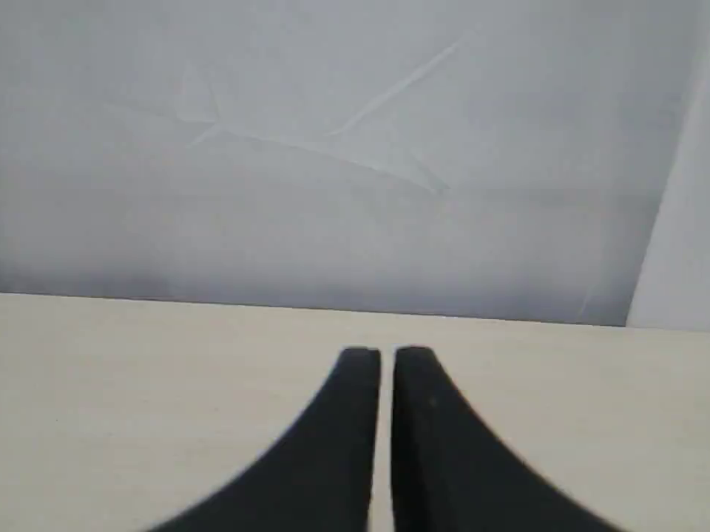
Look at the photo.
Of pixel [654, 266] and pixel [86, 360], the more remote from the camera is pixel [654, 266].
Along the camera's viewing axis, the white sheet near [271, 148] is 27.2 inches out.
Relative to the camera, pixel [683, 457] sits at a depth of 19.4 inches.
Measured from the camera, pixel [431, 432] is 3.4 inches away.
